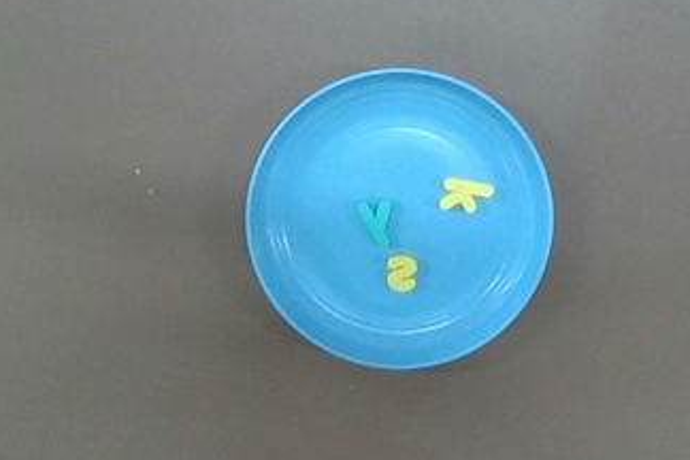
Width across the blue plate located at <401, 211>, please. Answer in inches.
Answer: roughly 7.8 inches
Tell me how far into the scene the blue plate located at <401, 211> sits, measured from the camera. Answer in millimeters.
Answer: Somewhere near 552 millimeters.
